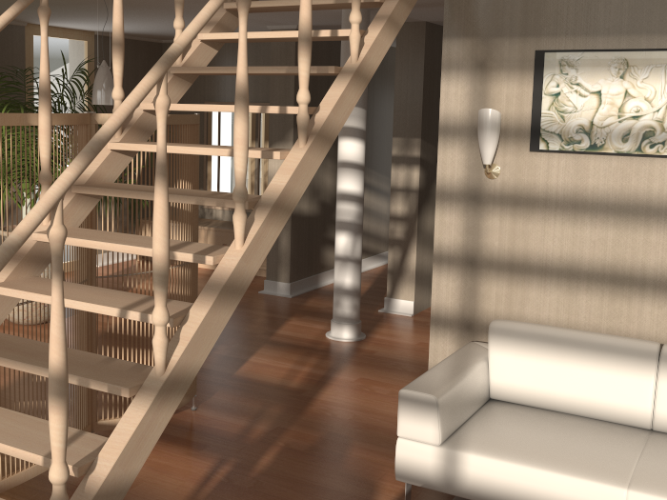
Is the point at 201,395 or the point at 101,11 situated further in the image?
the point at 101,11

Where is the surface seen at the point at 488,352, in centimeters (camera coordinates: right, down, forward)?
(72, 48, 402)

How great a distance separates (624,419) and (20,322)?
443cm

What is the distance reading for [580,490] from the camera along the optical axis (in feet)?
10.4

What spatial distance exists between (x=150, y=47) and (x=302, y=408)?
18.2 ft

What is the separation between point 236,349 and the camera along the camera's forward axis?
5941 mm

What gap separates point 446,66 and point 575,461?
81.0 inches

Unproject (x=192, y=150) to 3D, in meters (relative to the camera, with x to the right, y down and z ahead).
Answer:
(-0.56, -0.39, 3.33)

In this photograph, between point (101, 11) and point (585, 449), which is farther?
point (101, 11)

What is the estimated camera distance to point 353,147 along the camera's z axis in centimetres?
605

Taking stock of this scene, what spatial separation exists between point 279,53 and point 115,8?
12.8 feet

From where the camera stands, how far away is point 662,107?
3.87 meters

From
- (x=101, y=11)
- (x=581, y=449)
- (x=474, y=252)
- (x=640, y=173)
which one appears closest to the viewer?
(x=581, y=449)

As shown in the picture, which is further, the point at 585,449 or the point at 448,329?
the point at 448,329

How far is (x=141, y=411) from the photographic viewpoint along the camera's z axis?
98.4 inches

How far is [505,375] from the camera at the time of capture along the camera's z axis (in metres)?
3.88

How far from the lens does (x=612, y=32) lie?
3935 millimetres

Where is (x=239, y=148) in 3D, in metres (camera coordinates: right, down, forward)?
(-0.32, -0.34, 2.82)

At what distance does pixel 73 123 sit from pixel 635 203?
259 cm

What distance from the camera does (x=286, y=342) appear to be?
242 inches

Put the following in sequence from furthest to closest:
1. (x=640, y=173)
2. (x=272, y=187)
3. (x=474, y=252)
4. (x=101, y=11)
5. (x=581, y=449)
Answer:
1. (x=101, y=11)
2. (x=474, y=252)
3. (x=640, y=173)
4. (x=581, y=449)
5. (x=272, y=187)

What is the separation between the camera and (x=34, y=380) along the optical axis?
5120 millimetres

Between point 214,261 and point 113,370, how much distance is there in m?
0.48
